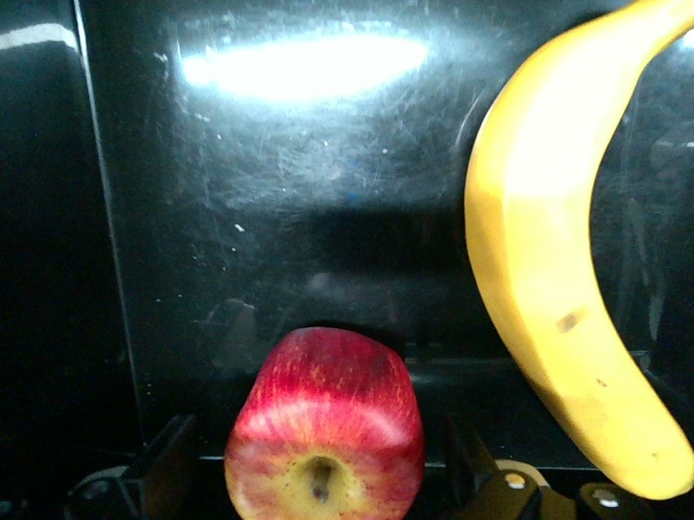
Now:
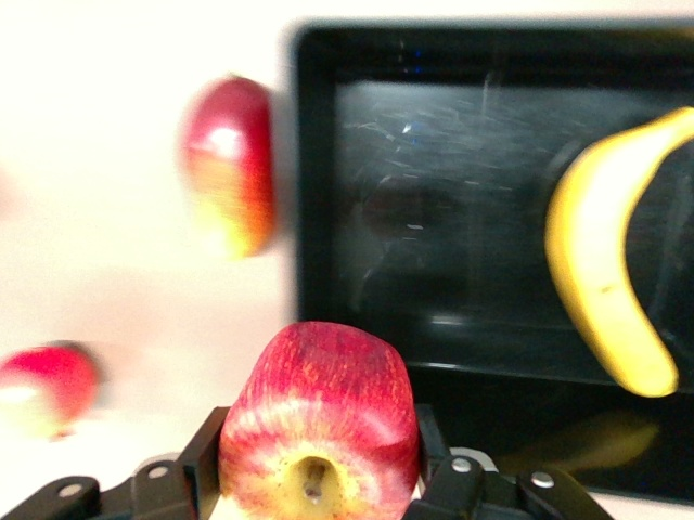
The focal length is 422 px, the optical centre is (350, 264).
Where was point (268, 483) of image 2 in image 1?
moved
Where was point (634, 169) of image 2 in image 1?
[606, 84]
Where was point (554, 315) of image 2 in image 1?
[490, 365]
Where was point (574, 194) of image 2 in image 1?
[499, 141]
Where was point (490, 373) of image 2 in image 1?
hidden
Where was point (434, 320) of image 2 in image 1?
hidden
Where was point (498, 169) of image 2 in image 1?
[370, 117]
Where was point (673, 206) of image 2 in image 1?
[665, 169]
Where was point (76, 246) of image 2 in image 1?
out of view
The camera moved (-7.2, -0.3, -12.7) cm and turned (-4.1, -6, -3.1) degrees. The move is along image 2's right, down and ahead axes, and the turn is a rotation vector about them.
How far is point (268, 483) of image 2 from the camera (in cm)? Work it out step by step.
Same point in image 1: it moved, so can't triangulate
Estimated depth ~ 12.5 cm
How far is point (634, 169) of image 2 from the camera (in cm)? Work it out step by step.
Same point in image 1: (606, 84)
Lens distortion: small
Without the rotation = (606, 84) rotated by (4.1, 6, 3.1) degrees = (693, 49)
Shift in y = 49 - 169 = -120 px
Pixels from centre = 49 - 264 = -215 px
Depth = (focal length * move down - pixels from centre * move ahead) / shift = (422 * (-0.3) - (-215) * (-12.7)) / (-120) = (-126.6 - 2730.5) / (-120) = -2857.1 / (-120) = 23.8 cm
